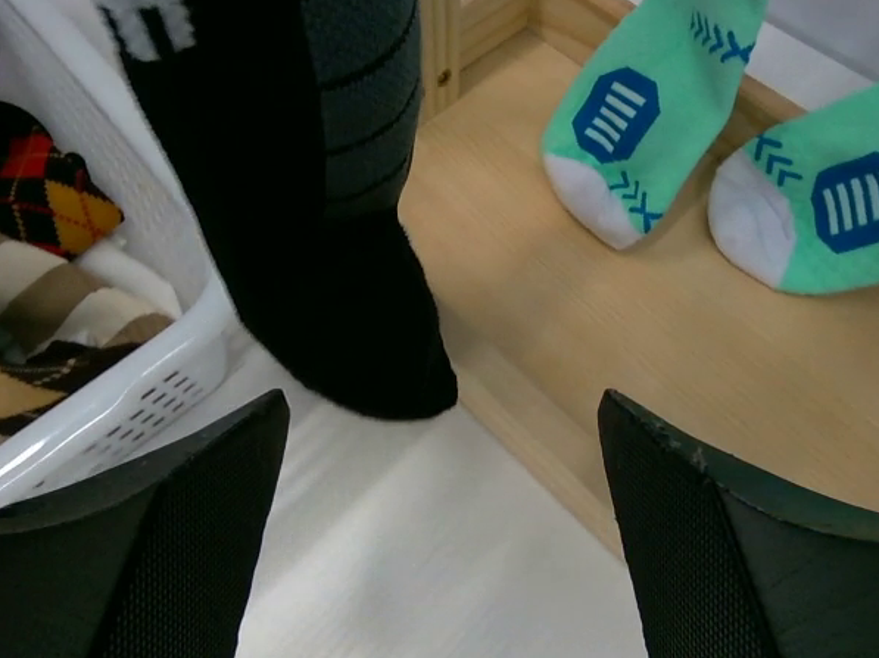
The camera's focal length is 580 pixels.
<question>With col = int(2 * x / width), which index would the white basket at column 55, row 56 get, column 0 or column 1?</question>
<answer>column 0</answer>
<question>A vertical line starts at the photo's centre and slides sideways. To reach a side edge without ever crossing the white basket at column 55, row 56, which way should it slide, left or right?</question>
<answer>right</answer>
